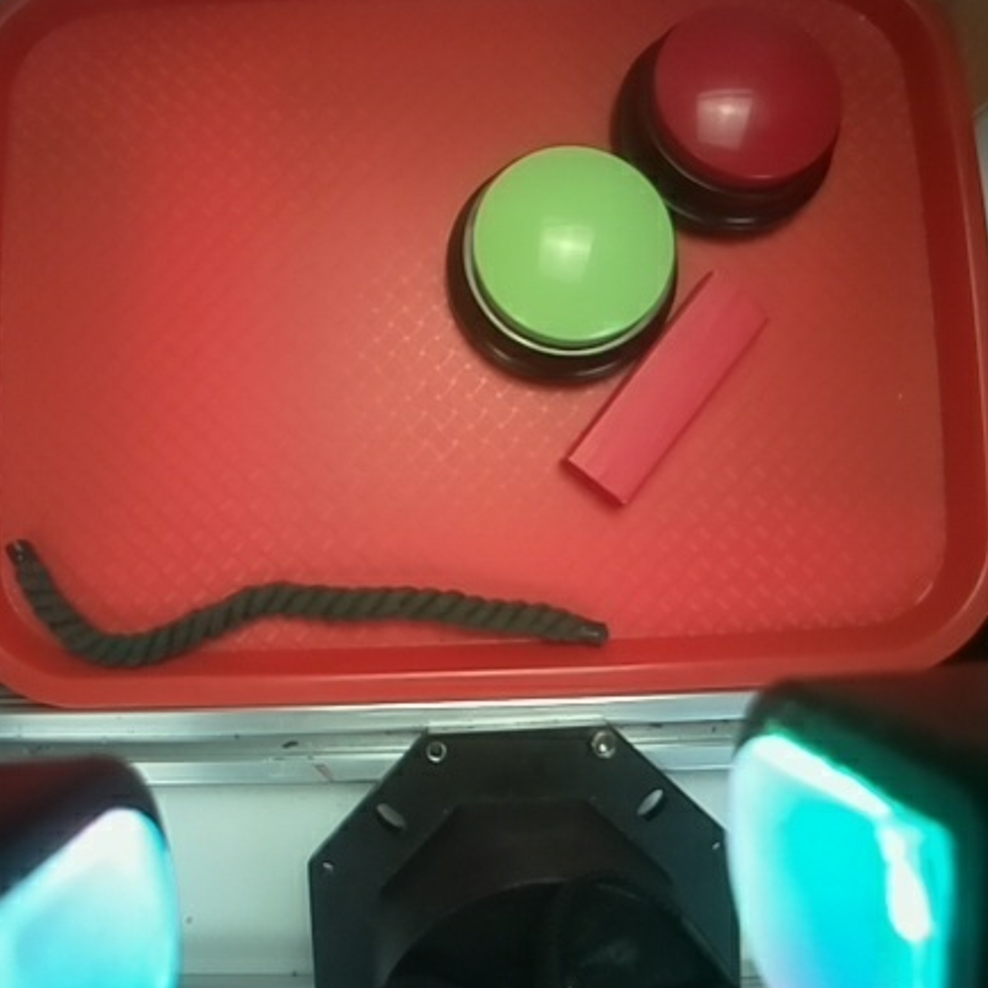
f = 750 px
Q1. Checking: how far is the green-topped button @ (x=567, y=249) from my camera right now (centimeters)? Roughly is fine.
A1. 27 centimeters

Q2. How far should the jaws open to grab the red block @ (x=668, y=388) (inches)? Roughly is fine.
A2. 1 inch

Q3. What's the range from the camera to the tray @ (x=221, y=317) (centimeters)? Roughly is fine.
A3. 31 centimeters

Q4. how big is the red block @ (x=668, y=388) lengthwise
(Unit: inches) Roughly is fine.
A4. 4 inches

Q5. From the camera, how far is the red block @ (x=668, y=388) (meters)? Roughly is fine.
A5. 0.29 meters

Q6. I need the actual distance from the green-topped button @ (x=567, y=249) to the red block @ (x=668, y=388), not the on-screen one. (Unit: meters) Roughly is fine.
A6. 0.07 meters

